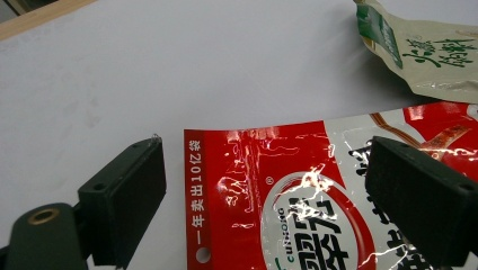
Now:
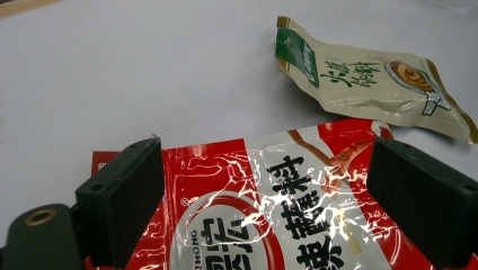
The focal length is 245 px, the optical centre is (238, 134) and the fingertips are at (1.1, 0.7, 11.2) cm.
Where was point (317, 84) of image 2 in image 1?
[400, 64]
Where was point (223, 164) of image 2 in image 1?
[304, 146]
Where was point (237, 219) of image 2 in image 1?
[323, 200]
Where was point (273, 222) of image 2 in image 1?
[359, 204]
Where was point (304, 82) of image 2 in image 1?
[391, 62]
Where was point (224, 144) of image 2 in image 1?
[303, 126]
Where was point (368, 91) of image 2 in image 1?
[462, 72]
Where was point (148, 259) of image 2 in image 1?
[241, 232]
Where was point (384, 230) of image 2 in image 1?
out of view
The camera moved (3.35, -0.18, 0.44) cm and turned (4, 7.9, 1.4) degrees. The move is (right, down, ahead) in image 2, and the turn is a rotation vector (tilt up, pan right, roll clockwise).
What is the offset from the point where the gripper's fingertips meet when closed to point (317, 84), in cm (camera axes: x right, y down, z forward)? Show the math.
In image 1: (400, 64)
Lens distortion: small
Without the rotation = (400, 64) rotated by (-4, -7.9, -1.4) degrees = (352, 83)
Shift in x = 352 - 317 = 35 px
Pixels from centre = 352 - 238 = 114 px
Depth = (focal length · move right - pixels from centre · move ahead) / shift = (245 · 3.35 - 114 · 0.44) / 35 = (820.75 - 50.16) / 35 = 770.59 / 35 = 22.0 cm
Right of the camera = (x - centre x) · depth / focal length = (317 - 238) · 22.0 / 245 = 7.1 cm
Down from the camera = (y - centre y) · depth / focal length = (84 - 134) · 22.0 / 245 = -4.5 cm
From the fingertips = (right, down, depth) - fingertips = (7.1, -4.5, 22.0) - (1.1, 0.7, 11.2) = (6.0, -5.2, 10.8) cm
Between the fingers? no
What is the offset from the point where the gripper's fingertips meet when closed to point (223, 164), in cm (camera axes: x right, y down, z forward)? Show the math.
In image 1: (304, 146)
Lens distortion: small
Without the rotation = (304, 146) rotated by (-4, -7.9, -1.4) degrees = (270, 162)
Shift in x = 270 - 223 = 47 px
Pixels from centre = 270 - 238 = 32 px
Depth = (focal length · move right - pixels from centre · move ahead) / shift = (245 · 3.35 - 32 · 0.44) / 47 = (820.75 - 14.08) / 47 = 806.67 / 47 = 17.2 cm
Right of the camera = (x - centre x) · depth / focal length = (223 - 238) · 17.2 / 245 = -1.1 cm
Down from the camera = (y - centre y) · depth / focal length = (164 - 134) · 17.2 / 245 = 2.1 cm
From the fingertips = (right, down, depth) - fingertips = (-1.1, 2.1, 17.2) - (1.1, 0.7, 11.2) = (-2.2, 1.4, 6.0) cm
Between the fingers? no
